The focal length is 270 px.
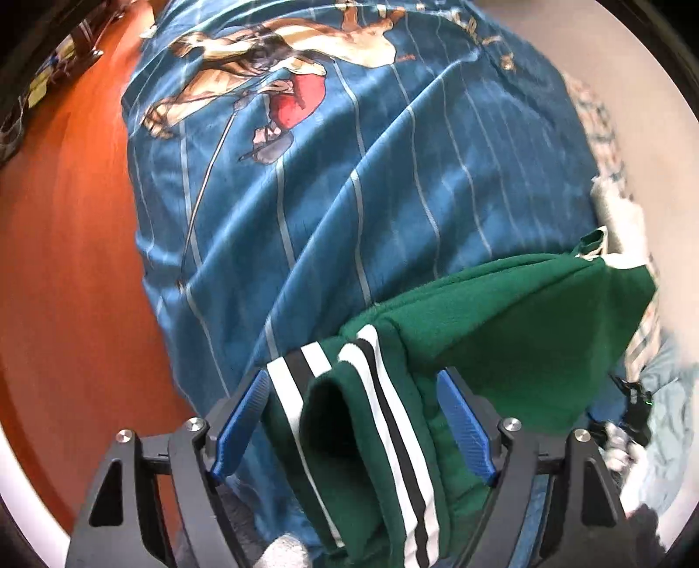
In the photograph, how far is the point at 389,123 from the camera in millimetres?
190

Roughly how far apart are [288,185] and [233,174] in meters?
0.042

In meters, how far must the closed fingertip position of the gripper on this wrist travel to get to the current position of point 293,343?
0.046

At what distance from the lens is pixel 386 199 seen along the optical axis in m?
0.183

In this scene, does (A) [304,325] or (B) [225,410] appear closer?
(B) [225,410]

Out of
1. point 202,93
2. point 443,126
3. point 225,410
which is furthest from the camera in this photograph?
point 443,126

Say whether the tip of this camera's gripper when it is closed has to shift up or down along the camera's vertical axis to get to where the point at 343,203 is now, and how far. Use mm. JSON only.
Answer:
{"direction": "up", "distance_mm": 94}

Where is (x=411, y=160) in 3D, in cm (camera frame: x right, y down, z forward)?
(4.9, -11.1, 19.3)

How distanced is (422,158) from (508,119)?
24.6 centimetres

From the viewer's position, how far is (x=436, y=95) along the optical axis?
0.220m

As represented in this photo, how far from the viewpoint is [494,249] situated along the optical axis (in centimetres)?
23.2

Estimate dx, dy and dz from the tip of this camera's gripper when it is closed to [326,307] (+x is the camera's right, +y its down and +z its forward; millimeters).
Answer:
(-15, -28, 36)

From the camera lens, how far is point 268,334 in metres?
0.159

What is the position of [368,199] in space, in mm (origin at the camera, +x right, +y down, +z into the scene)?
(12, -66, 173)

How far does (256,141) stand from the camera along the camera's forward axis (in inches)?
6.42

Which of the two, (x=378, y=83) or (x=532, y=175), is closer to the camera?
(x=378, y=83)

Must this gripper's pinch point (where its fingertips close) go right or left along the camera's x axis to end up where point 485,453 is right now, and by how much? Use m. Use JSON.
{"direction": "right", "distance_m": 0.042}

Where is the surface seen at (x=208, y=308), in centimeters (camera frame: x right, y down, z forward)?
(-9.6, 0.8, 16.2)

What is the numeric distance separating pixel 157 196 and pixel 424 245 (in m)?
0.219

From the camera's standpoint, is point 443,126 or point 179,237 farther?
point 443,126

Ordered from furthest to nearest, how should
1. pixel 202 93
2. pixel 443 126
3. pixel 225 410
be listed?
pixel 443 126, pixel 202 93, pixel 225 410

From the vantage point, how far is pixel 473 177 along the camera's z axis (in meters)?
0.237

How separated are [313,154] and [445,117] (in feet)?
0.551

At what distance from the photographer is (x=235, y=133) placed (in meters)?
0.161

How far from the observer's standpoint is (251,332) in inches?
6.45

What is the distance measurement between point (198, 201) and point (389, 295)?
0.499 ft

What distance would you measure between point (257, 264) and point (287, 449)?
112 millimetres
